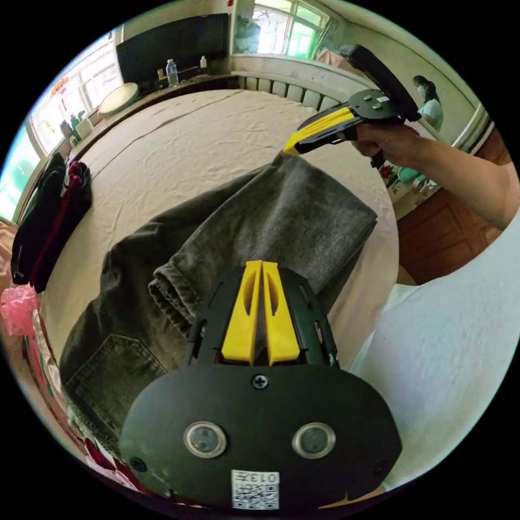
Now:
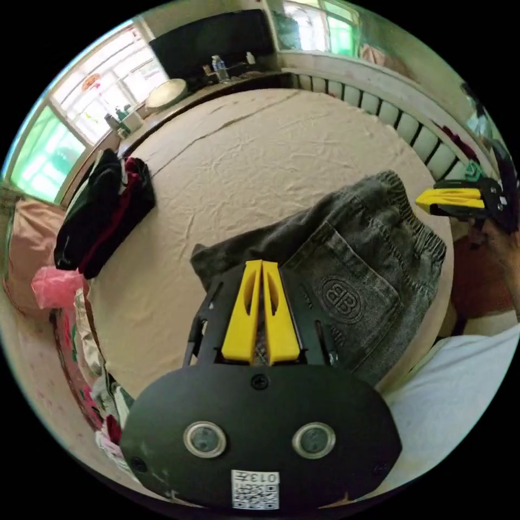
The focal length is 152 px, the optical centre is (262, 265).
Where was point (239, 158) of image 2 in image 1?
[168, 151]
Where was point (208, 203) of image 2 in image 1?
[135, 194]
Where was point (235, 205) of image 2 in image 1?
[158, 192]
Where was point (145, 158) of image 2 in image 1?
[89, 163]
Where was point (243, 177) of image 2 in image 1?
[168, 167]
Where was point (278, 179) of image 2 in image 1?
[200, 164]
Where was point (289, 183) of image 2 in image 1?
[210, 166]
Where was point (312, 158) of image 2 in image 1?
[236, 143]
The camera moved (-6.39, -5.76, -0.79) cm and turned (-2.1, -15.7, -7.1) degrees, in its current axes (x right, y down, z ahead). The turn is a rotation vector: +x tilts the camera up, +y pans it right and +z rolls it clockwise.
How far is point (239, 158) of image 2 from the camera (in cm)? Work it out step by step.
Match in image 1: (168, 151)
Lens distortion: too large to triangulate
Depth ≈ 33.4 cm
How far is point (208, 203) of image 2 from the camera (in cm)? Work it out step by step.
Match in image 1: (135, 194)
Lens distortion: too large to triangulate
Depth ≈ 30.8 cm
